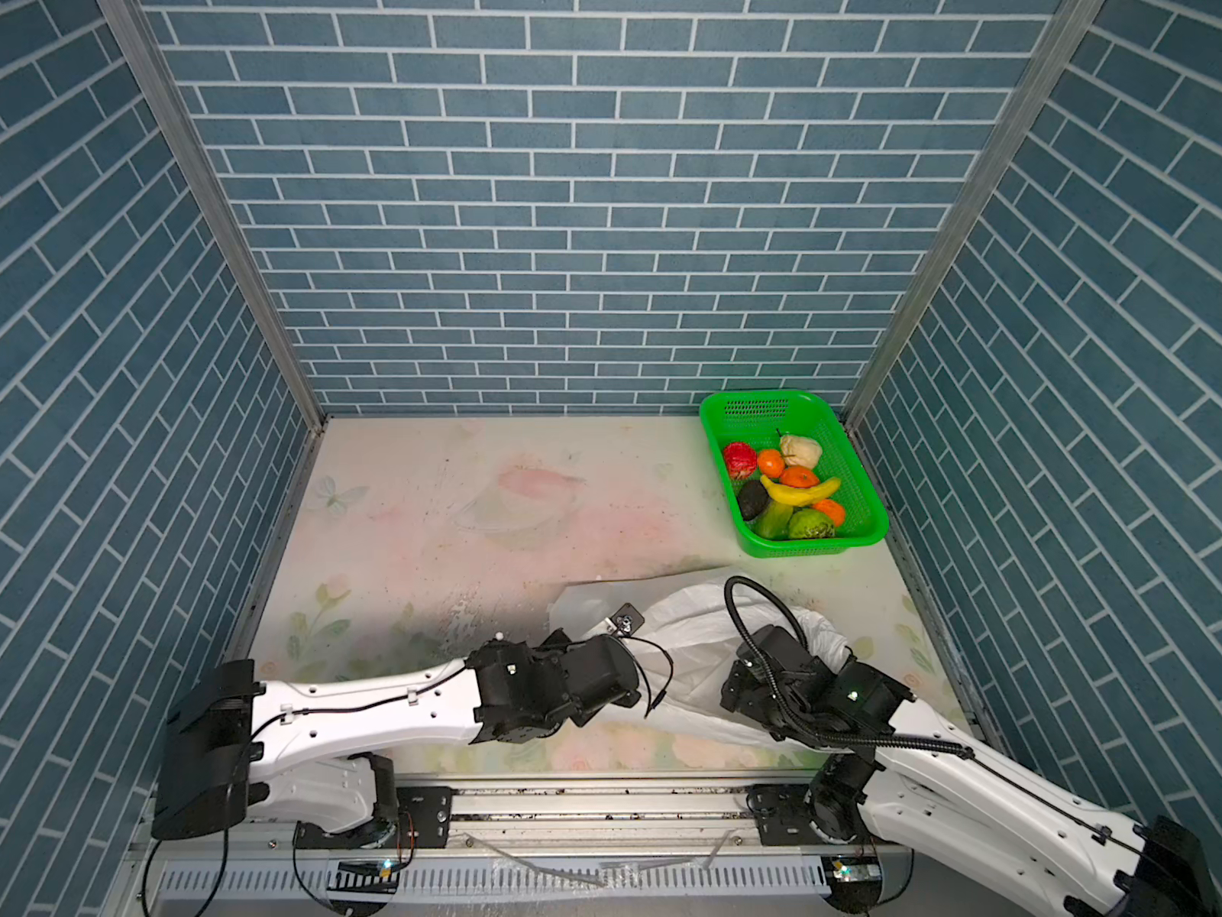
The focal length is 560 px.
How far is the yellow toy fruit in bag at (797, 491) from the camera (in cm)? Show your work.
Edges: (764, 489), (830, 493)
Real span ~ 12.4 cm
Apparent span = sqrt((830 - 764)**2 + (493 - 489)**2) = 66 px
Distance = focal length * real span / apparent span = 560 * 12.4 / 66 = 105.2 cm
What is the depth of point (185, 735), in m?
0.449
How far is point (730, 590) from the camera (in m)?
0.686
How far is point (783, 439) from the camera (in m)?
1.133
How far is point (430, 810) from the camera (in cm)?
75.1
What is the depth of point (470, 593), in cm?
97.0
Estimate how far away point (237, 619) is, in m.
0.985
